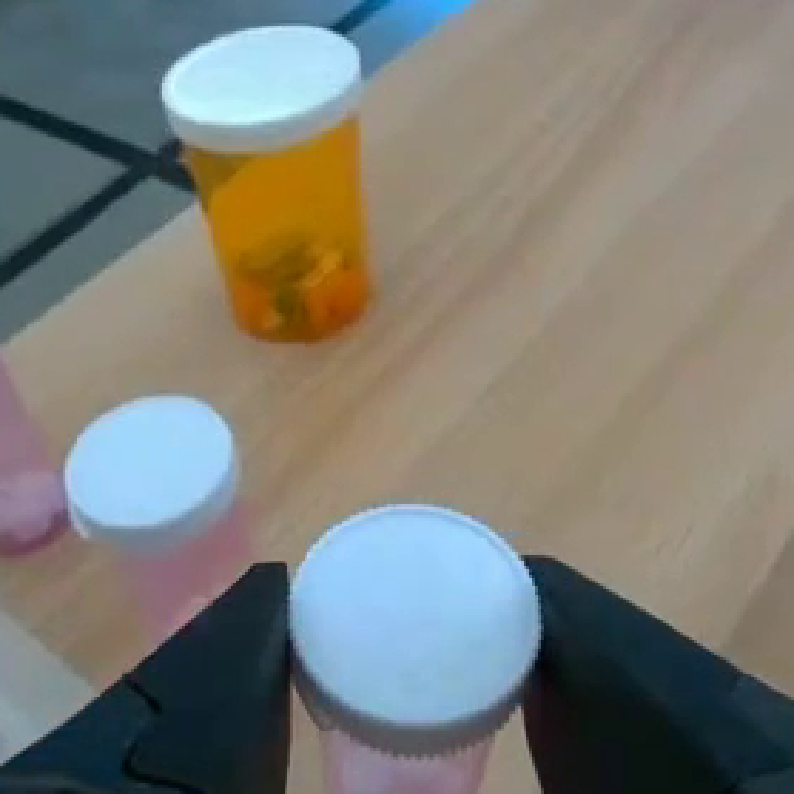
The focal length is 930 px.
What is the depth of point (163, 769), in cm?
6.0
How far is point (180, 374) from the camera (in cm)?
24.4
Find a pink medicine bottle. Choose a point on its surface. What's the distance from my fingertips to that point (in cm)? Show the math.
Where the fingertips would meet: at (399, 605), depth ≈ 11.0 cm
Pink medicine bottle: at (414, 596), depth ≈ 9.6 cm
Forward = object depth − fingertip depth = 9.6 − 11.0 = -1.4 cm
Right of the fingertips ≈ 0.0 cm
Down from the fingertips ≈ -0.3 cm
Total distance = √(forward² + right² + down²) = √((-1.4)² + 0.0² + (-0.3)²) = 1.4 cm
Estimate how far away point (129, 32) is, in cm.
263.3
